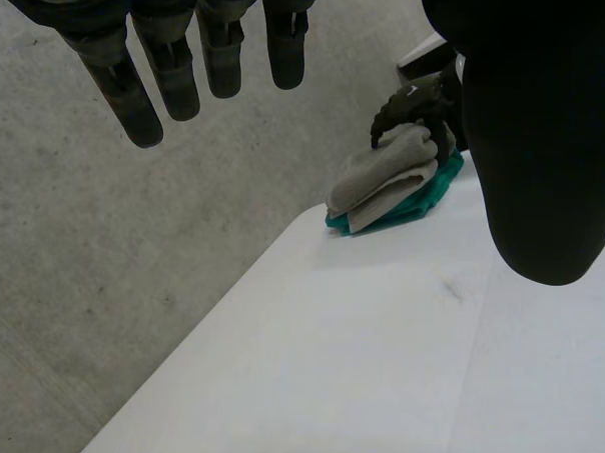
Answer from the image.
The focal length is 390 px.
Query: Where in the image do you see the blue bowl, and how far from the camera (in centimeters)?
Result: not in frame
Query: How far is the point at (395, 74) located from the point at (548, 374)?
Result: 157.7 centimetres
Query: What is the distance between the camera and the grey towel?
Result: 59.2 centimetres
